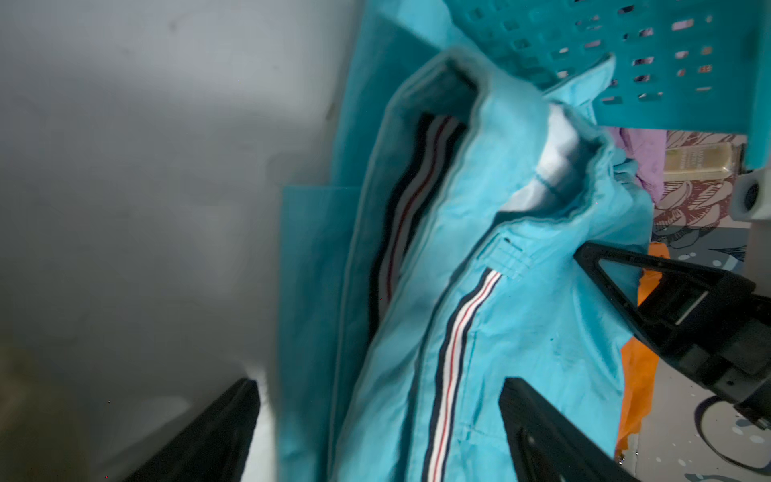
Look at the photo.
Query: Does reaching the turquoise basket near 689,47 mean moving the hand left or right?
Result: Right
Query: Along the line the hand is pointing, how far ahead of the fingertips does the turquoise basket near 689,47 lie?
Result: 80 millimetres
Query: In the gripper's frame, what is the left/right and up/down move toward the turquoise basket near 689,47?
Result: Right 137 millimetres and up 104 millimetres
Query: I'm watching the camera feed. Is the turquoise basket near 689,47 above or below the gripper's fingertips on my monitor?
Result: Above
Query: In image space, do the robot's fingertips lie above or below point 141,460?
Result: Above
